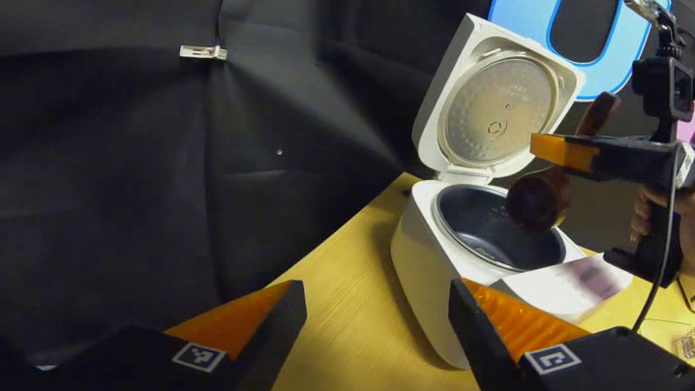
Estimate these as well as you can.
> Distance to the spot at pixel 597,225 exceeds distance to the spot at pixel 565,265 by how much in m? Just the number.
0.290
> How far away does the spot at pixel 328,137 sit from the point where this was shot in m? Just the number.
0.702
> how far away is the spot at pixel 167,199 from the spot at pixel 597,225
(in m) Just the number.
0.942
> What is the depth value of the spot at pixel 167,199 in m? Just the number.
0.560
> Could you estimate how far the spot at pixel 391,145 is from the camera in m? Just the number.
0.726
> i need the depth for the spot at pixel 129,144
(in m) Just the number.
0.447
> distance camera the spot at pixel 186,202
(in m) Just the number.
0.598
